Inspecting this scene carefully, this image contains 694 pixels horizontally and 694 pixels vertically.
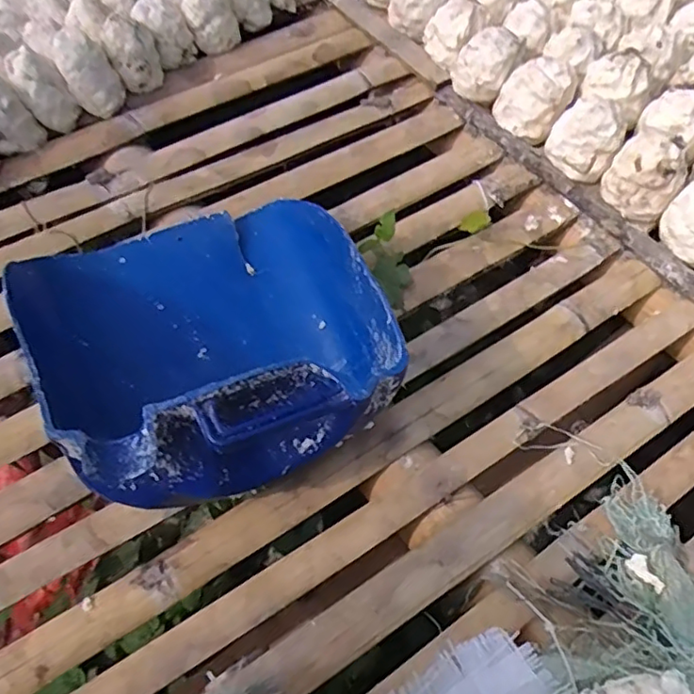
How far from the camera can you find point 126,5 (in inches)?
31.42

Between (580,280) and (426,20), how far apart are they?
0.438 metres

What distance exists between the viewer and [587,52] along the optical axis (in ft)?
2.555

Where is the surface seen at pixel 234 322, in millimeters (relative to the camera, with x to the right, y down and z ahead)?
(-118, -26, 639)

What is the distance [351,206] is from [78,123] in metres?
0.363

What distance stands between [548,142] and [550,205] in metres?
0.082

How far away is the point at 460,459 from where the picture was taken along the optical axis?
586mm

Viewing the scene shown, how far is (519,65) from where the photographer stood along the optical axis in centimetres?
78.1

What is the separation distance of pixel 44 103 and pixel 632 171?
692 mm

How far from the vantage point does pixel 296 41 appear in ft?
2.913

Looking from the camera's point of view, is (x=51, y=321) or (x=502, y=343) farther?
(x=502, y=343)

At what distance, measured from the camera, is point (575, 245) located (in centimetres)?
73.7

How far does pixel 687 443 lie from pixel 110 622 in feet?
1.812

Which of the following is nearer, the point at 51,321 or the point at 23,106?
the point at 51,321

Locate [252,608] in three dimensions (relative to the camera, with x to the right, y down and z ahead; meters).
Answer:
(-0.077, 0.215, 0.506)

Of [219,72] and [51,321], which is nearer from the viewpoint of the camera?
[51,321]

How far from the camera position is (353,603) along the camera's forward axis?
510 mm

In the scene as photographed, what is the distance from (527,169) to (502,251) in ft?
0.468

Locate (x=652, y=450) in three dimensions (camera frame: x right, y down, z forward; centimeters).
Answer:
(30.0, 10.2, 60.3)

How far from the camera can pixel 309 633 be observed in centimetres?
49.4

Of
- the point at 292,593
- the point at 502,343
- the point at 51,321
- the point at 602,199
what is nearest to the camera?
the point at 292,593

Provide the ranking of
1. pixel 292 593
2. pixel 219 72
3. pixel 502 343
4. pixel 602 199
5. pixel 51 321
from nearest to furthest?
pixel 292 593
pixel 51 321
pixel 502 343
pixel 602 199
pixel 219 72

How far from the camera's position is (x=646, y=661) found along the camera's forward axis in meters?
0.486
